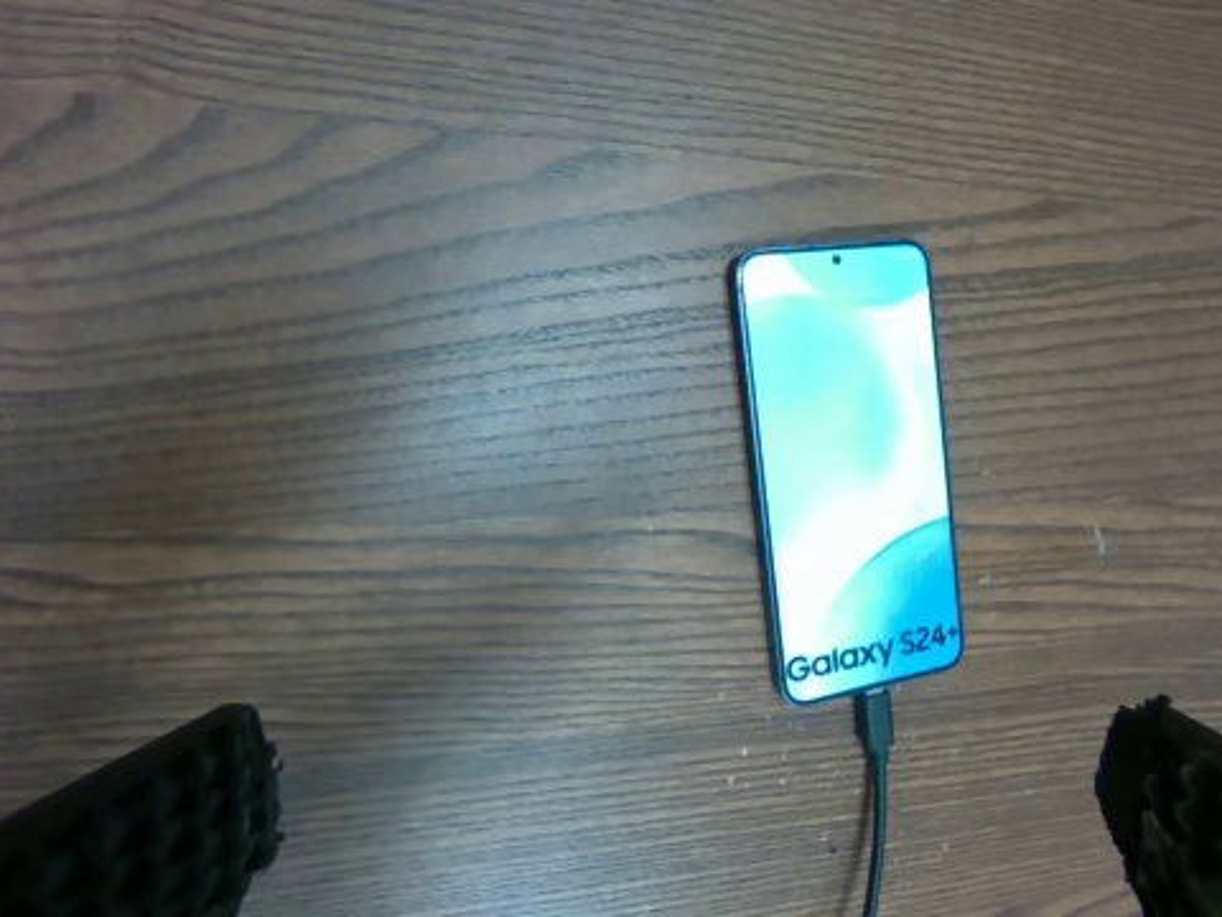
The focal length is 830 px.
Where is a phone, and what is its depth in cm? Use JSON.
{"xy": [836, 317], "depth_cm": 28.2}
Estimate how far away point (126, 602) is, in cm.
22.9
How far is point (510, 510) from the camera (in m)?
0.261
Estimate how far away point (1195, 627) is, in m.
0.355
